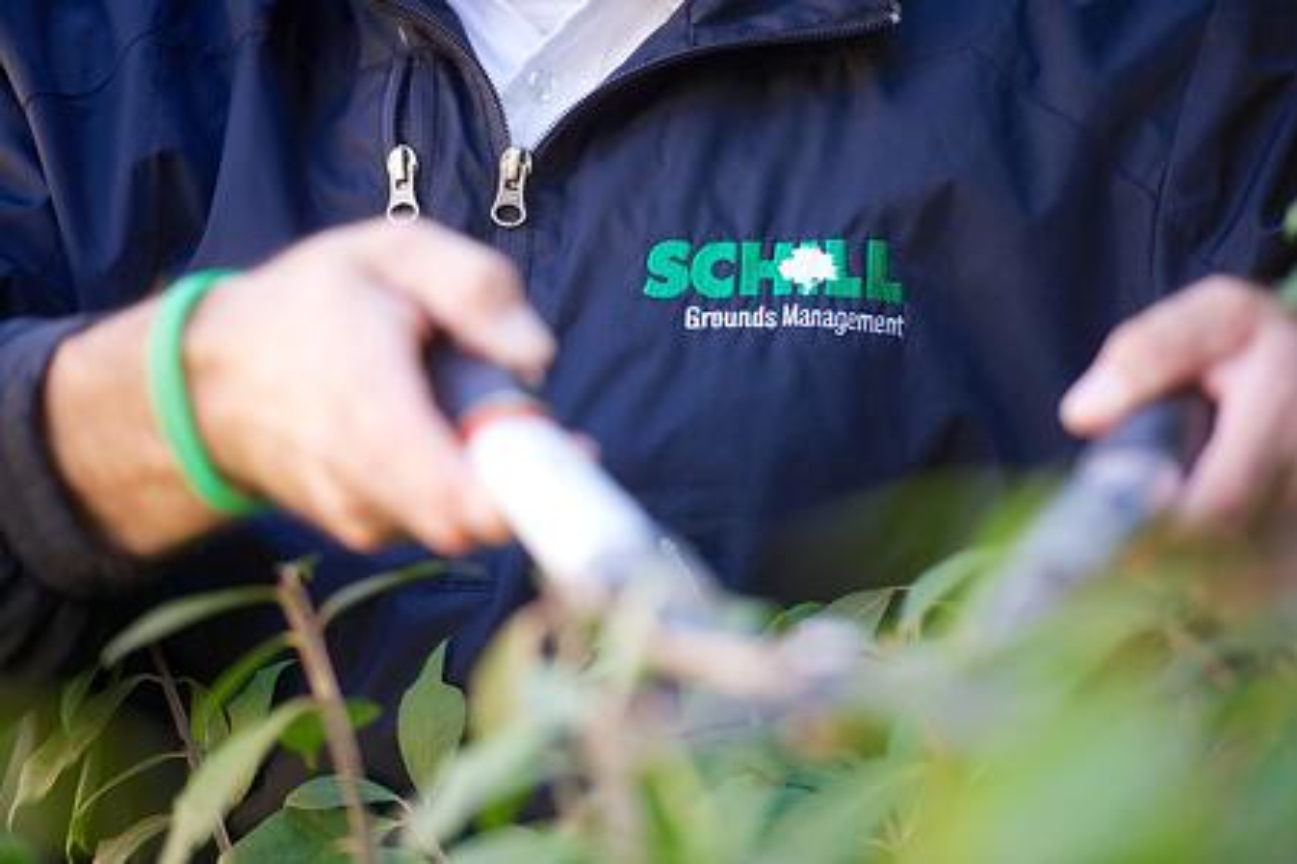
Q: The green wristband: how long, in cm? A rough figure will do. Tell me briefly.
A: Looks like 6 centimetres.
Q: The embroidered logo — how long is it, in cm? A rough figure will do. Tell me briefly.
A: 10 centimetres.
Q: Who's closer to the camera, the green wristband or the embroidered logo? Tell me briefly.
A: It's the green wristband.
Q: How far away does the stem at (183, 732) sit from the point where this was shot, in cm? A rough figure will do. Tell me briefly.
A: Somewhere near 118 centimetres.
